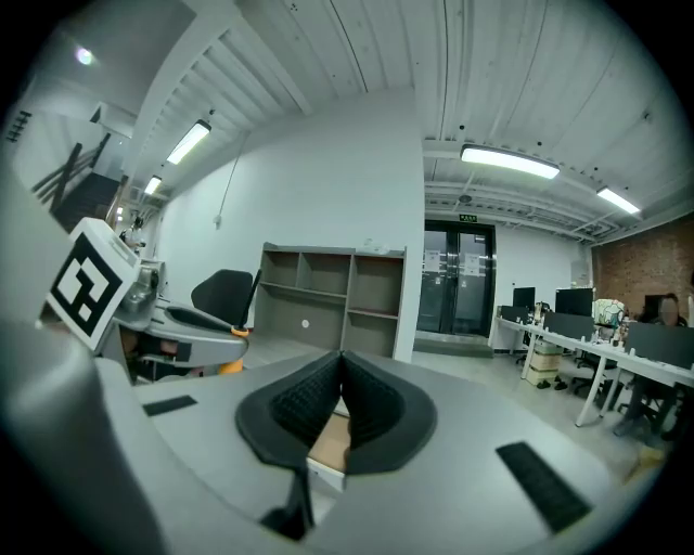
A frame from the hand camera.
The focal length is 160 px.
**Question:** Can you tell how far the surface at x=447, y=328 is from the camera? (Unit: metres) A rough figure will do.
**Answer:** 3.0 m

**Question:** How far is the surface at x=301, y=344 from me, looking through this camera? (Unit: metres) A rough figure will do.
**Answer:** 0.9 m

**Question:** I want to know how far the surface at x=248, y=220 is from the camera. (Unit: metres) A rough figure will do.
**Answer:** 1.3 m

